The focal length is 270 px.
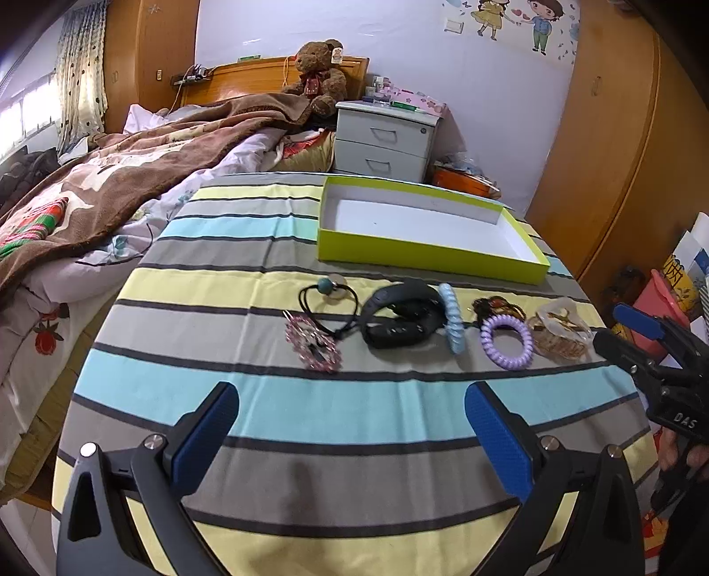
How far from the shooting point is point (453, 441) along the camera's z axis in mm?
154

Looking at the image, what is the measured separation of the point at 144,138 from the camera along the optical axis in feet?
2.85

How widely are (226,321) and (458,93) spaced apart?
1.52m

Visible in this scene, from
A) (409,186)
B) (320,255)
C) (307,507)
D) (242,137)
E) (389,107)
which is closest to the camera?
(307,507)

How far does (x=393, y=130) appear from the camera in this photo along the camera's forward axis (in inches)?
35.13

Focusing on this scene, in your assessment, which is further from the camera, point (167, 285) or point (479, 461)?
point (167, 285)

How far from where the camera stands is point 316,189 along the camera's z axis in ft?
1.23

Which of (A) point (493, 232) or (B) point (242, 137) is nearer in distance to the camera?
(A) point (493, 232)

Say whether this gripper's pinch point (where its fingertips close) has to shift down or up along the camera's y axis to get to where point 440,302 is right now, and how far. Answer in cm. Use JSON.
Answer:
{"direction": "up", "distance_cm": 3.7}

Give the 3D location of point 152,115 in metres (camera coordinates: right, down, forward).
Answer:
(-1.298, -1.241, 1.094)

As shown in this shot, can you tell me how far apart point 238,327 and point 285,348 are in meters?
0.04

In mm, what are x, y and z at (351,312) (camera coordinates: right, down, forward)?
(1, 6, 222)

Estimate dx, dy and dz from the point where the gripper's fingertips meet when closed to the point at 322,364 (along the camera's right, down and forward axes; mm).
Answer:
(-19, 6, 52)

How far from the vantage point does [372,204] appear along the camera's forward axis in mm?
357

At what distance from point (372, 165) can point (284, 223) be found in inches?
34.89

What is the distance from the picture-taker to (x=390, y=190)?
0.35 meters

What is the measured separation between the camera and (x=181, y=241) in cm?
26.4

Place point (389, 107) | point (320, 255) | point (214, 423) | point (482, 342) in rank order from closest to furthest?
1. point (214, 423)
2. point (482, 342)
3. point (320, 255)
4. point (389, 107)

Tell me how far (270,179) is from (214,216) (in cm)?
13.7

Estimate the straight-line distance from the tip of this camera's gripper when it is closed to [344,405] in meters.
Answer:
0.05

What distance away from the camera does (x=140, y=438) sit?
0.12 m

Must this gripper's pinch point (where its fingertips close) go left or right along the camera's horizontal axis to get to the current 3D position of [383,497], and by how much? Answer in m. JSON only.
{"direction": "right", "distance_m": 0.019}

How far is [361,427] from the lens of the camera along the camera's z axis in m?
0.16

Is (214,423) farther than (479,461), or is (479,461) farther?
(479,461)

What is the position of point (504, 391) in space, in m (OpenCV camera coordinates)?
(0.121, 0.068, 0.183)

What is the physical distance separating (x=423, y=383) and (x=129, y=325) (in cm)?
24.7

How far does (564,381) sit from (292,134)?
3.754 ft
